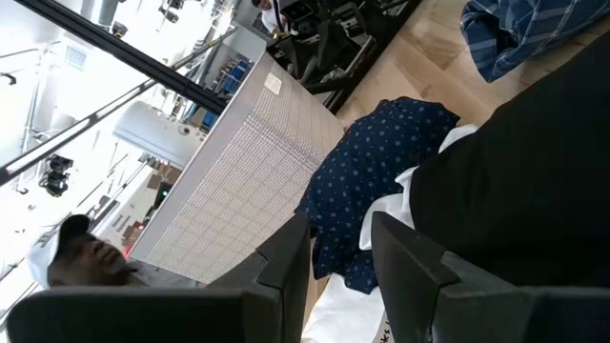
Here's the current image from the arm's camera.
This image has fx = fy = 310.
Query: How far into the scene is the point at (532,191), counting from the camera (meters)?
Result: 0.151 meters
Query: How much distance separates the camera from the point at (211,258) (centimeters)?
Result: 51.9 centimeters
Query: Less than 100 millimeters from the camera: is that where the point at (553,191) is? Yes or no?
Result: No
